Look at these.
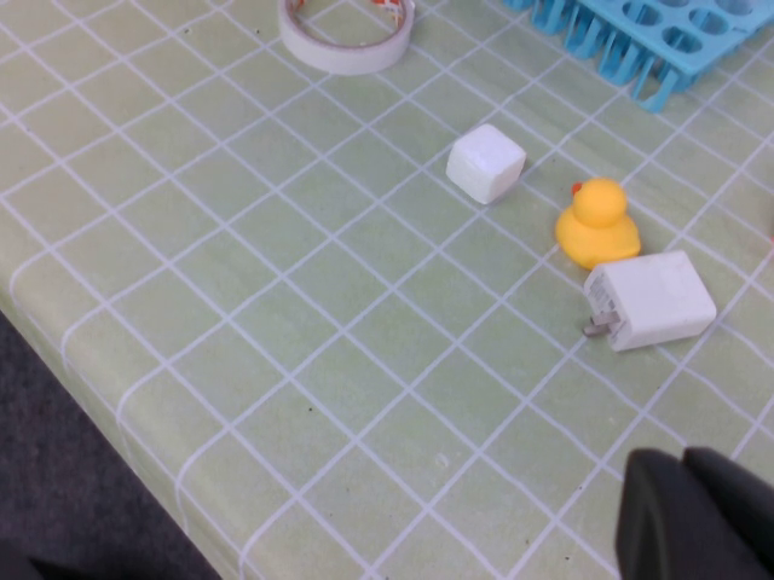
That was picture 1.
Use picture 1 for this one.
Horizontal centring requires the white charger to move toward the left.
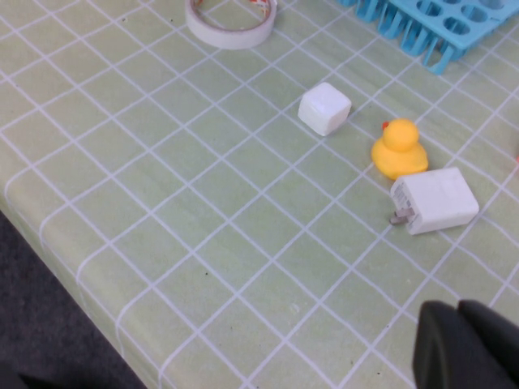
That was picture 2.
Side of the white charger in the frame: right.
